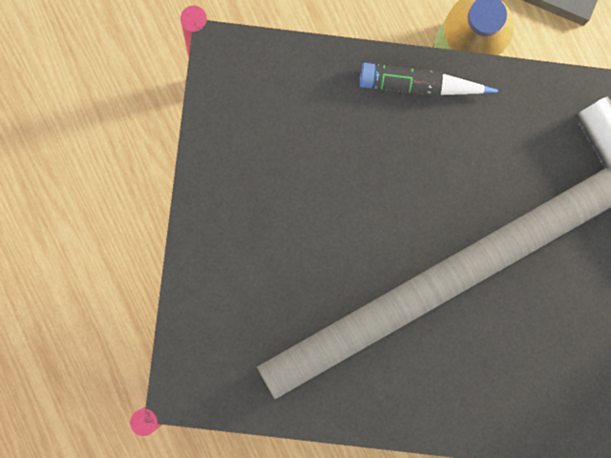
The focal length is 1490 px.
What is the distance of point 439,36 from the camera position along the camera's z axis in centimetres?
126.6

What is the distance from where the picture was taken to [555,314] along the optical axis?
1.038 meters

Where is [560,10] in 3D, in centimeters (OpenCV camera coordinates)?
(22.4, -19.1, 130.9)

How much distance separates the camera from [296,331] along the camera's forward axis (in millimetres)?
1031

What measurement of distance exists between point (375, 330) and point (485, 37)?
0.307 m

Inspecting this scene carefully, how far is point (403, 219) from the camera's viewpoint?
1040 mm

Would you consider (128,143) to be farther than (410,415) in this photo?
Yes

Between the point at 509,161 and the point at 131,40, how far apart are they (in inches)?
16.26

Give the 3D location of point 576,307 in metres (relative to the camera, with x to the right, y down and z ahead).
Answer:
(0.188, 0.055, 1.039)

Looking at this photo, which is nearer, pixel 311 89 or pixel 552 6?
pixel 311 89

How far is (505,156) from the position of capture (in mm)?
1046

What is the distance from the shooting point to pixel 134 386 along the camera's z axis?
50.54 inches

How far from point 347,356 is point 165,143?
1.195ft

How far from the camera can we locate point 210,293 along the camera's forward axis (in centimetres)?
103.1

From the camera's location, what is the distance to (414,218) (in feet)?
3.413

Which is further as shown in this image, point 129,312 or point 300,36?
point 129,312

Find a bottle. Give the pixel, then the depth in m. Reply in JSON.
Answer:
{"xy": [476, 27], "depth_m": 1.179}

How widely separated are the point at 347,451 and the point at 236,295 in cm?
30.5
